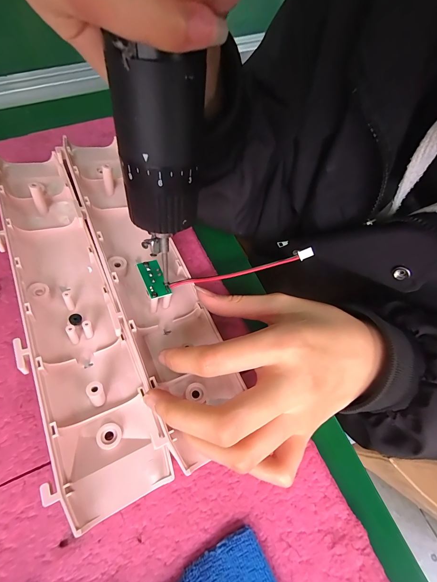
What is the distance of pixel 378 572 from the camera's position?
130 millimetres

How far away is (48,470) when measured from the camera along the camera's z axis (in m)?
0.144

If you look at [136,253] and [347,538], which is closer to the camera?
[347,538]

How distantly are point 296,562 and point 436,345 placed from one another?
5.84 inches

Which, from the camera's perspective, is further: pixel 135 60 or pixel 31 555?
pixel 31 555

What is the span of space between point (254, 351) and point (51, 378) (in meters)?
0.123

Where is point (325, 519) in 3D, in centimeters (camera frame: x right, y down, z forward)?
(5.7, 12.3, 13.9)

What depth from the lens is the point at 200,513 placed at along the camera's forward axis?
13.7 cm

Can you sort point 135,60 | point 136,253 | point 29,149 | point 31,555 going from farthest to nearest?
point 29,149, point 136,253, point 31,555, point 135,60

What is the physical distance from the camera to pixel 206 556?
12.6 centimetres

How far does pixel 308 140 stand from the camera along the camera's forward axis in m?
0.230

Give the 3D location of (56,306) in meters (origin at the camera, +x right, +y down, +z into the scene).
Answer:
(-0.112, 0.012, 0.185)

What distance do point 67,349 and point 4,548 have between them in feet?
0.330

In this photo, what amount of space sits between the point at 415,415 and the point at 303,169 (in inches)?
8.27

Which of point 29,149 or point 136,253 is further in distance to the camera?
point 29,149

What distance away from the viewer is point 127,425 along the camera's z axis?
15.5cm

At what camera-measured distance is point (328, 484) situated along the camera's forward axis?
5.76 inches

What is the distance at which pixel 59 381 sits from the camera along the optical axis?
0.160 metres

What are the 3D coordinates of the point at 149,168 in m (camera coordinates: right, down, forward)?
(-0.028, -0.048, 0.109)

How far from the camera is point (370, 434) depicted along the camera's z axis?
186 millimetres

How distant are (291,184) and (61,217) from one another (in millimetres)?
214

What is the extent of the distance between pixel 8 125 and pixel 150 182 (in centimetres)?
34.8

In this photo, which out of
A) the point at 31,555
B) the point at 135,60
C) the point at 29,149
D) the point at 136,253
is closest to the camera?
the point at 135,60
